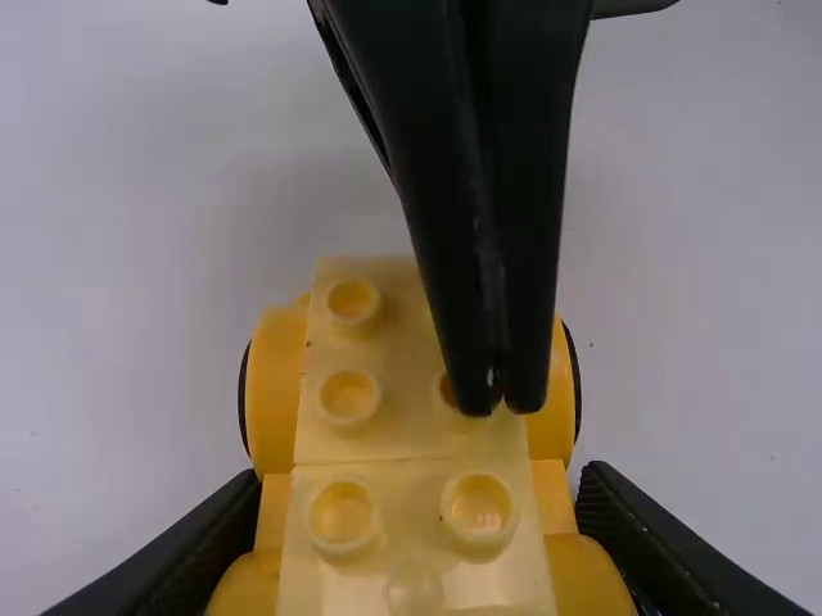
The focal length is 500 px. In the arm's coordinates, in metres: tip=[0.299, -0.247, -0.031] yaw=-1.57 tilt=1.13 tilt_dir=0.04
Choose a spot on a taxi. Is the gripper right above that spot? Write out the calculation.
Taxi: at (324, 443)
Where the gripper would land: (424, 494)
Gap right in the picture ≈ -0.011 m
Gap up in the picture ≈ -0.003 m
Picture right, in the arm's axes = (cos(yaw), sin(yaw)) = (cos(-1.57), sin(-1.57)) = (0.001, -1.000)
Picture up, in the arm's axes = (-sin(yaw), cos(yaw)) = (1.000, 0.001)
Move = gap right × picture right + gap up × picture up = -0.011 × (0.001, -1.000) + (-0.003) × (1.000, 0.001) = (-0.003, 0.011) m
Target = tip + move = (0.299, -0.247) + (-0.003, 0.011) = (0.296, -0.236) m
Distance to move = √((-0.003)² + 0.011²) = 0.011 m
Lined up (within 0.02 m)? 0.011 < 0.02, so yes
